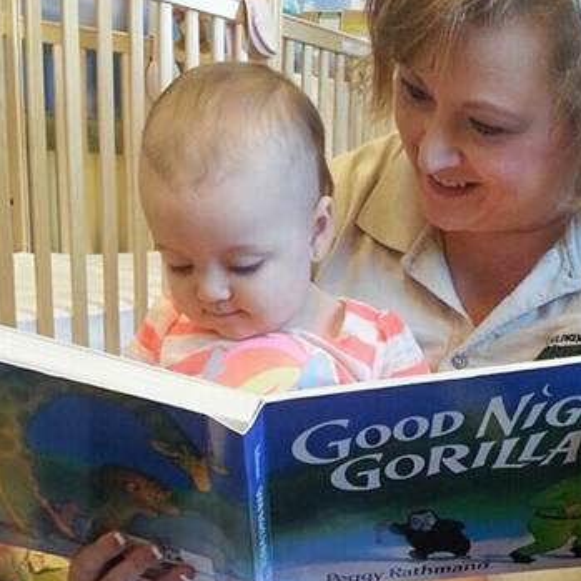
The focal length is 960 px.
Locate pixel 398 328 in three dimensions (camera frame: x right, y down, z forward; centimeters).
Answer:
(9, 3, 75)

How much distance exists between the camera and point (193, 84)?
0.72 metres

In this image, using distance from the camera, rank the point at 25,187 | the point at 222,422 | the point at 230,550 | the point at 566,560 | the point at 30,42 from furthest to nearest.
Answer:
the point at 25,187, the point at 30,42, the point at 566,560, the point at 230,550, the point at 222,422

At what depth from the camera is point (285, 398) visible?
1.51ft

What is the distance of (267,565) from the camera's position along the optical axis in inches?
21.4

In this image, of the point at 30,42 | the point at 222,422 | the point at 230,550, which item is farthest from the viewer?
the point at 30,42

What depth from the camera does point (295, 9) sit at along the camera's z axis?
2.88 meters

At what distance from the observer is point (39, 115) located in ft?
5.29

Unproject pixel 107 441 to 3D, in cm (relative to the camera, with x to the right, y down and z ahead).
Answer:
(-9, 8, 50)

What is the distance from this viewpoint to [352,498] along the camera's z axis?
20.8 inches

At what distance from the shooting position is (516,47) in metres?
0.68

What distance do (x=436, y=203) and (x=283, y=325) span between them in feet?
0.53

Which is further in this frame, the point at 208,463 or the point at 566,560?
the point at 566,560

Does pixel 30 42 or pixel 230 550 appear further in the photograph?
pixel 30 42

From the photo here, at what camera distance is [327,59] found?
2.50 metres

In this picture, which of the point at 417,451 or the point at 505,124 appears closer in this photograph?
the point at 417,451

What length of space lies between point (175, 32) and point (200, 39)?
0.44 meters

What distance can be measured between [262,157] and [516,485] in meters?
0.29

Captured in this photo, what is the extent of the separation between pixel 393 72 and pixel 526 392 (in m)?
0.40

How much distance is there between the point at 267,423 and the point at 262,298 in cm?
23

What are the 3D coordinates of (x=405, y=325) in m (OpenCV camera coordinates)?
(0.09, 0.03, 0.77)

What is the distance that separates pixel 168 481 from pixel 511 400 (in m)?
0.18

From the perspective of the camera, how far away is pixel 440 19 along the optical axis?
2.25 feet
